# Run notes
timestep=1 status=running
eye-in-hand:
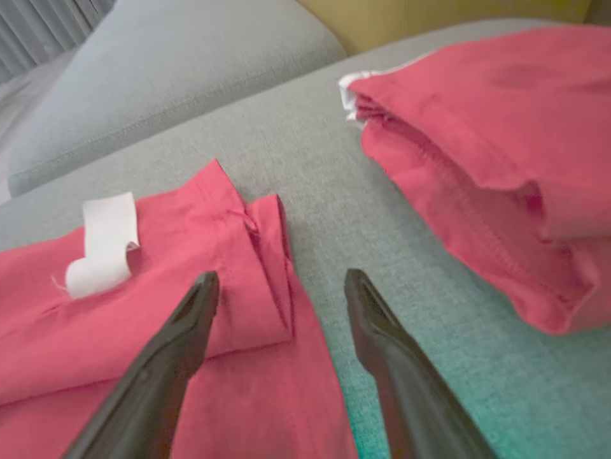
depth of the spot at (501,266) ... 0.103 m
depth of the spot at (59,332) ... 0.114 m
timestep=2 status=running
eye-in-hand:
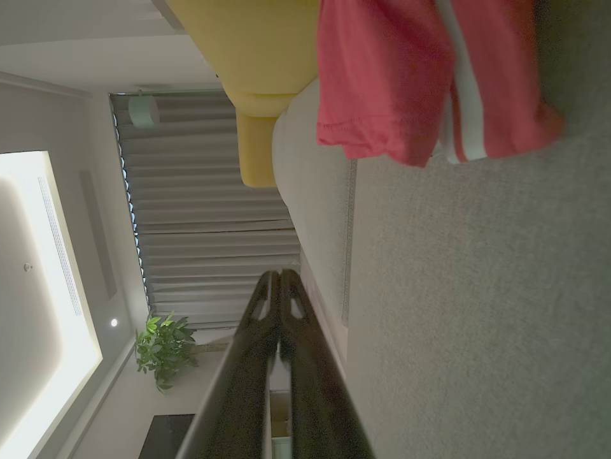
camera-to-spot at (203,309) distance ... 4.092 m
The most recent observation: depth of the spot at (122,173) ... 3.480 m
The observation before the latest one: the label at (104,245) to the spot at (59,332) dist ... 0.044 m
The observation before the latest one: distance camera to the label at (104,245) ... 0.141 m
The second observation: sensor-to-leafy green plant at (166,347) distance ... 3.186 m
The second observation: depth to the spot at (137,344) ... 3.365 m
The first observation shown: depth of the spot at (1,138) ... 1.618 m
